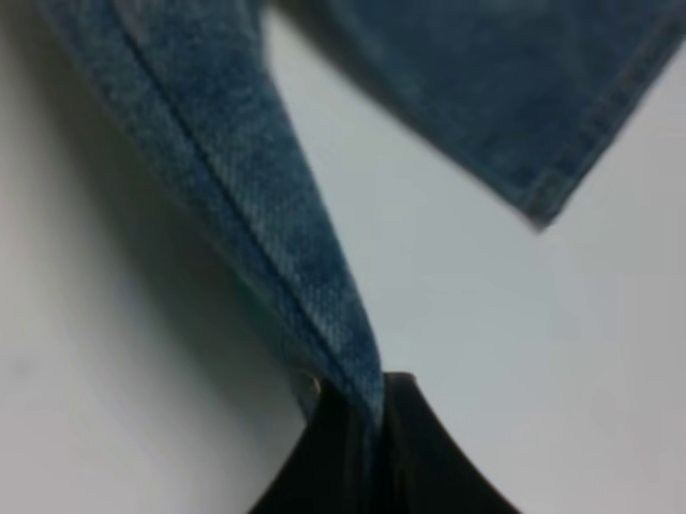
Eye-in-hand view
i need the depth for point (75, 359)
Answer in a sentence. Its depth is about 26.8 centimeters.
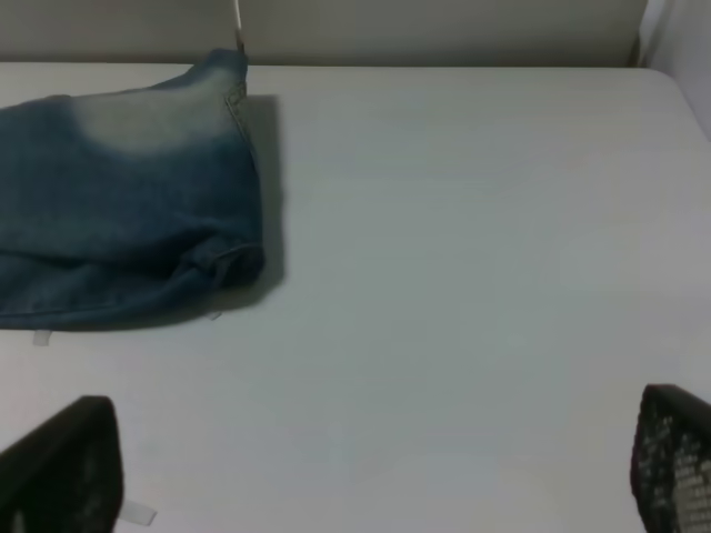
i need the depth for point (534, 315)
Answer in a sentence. Its depth is about 47.5 centimeters.
